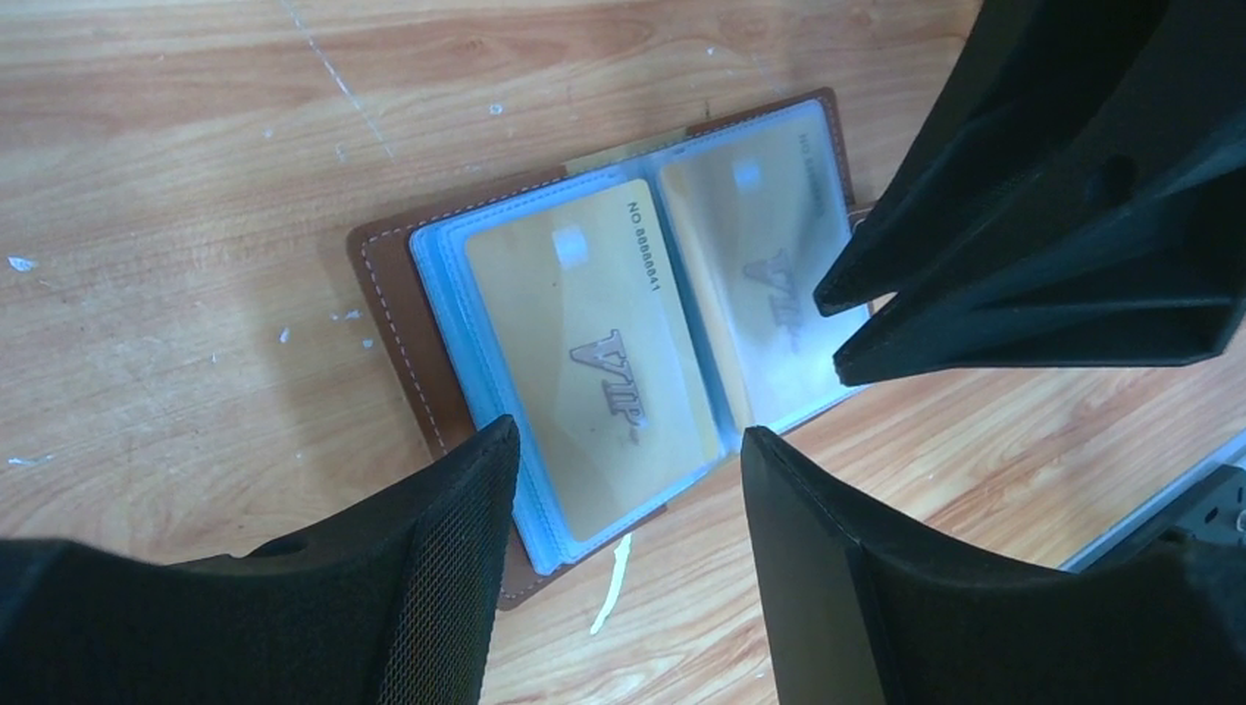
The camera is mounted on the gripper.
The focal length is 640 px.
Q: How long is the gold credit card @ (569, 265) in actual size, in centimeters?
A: 8.3
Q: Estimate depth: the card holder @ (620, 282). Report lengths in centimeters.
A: 16.8
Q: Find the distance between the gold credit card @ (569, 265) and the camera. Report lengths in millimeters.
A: 159
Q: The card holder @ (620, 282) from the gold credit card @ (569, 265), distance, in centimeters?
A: 1.6
